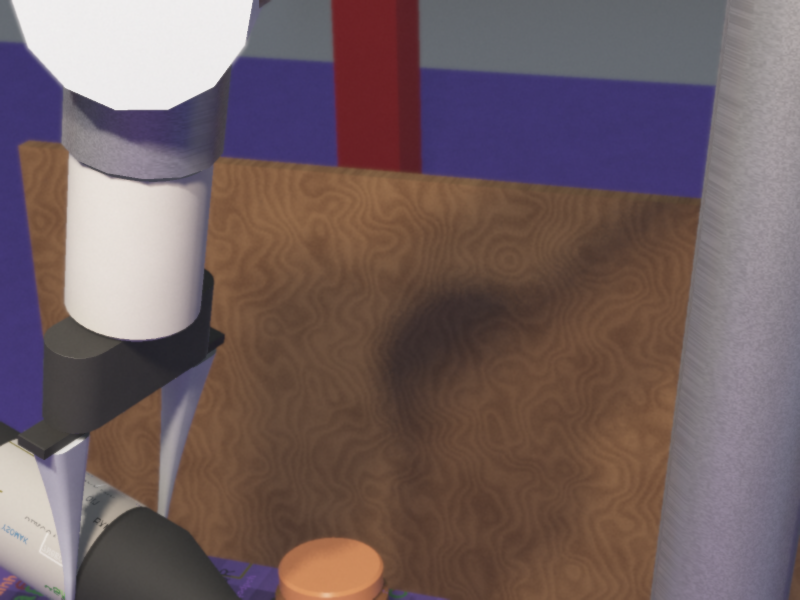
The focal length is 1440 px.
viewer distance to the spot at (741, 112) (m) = 0.579
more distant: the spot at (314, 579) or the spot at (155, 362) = spot at (314, 579)
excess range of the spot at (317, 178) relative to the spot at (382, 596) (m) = 0.440
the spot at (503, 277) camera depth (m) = 1.325
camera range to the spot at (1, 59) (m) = 5.832
